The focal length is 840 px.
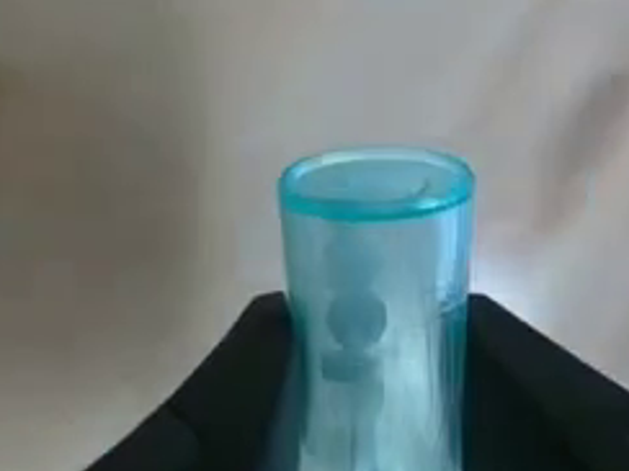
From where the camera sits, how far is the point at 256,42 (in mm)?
104

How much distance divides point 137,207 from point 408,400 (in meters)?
0.040

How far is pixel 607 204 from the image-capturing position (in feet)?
0.520

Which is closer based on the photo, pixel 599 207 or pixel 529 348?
pixel 529 348

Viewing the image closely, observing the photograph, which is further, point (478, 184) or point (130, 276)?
point (478, 184)

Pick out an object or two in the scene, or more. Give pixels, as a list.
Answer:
- clear green bottle [375,366]

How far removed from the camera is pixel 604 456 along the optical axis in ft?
0.219

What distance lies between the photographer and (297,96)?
110mm

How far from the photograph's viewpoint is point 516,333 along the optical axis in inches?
3.72

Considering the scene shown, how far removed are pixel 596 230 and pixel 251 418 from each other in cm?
10.6

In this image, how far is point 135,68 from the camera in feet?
0.315

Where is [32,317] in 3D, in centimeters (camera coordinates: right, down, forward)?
(-3.4, 1.0, 10.2)

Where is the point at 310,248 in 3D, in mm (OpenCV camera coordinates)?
(0, 1, 92)

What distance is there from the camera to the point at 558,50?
0.134 m

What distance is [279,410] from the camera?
3.09 inches

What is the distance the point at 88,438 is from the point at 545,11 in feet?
0.304

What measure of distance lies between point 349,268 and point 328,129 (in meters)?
0.030
